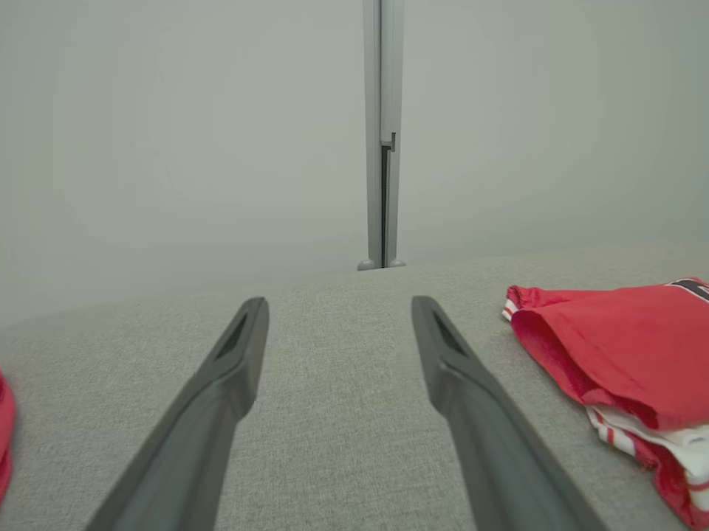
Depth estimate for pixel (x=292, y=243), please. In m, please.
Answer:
0.770 m
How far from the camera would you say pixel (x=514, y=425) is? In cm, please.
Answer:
6.5 cm
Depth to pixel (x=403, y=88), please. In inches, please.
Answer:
26.5 in
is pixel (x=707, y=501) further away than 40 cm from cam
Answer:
No
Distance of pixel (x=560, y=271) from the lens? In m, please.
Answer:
0.441 m
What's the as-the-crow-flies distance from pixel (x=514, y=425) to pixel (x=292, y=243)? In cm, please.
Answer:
72.7 cm
